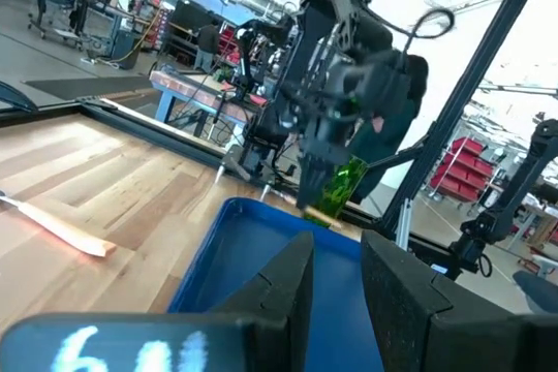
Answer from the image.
The TCP must translate sideways to align with the fork, by 26 centimeters left.
The range from the camera to the fork is 35 centimeters.
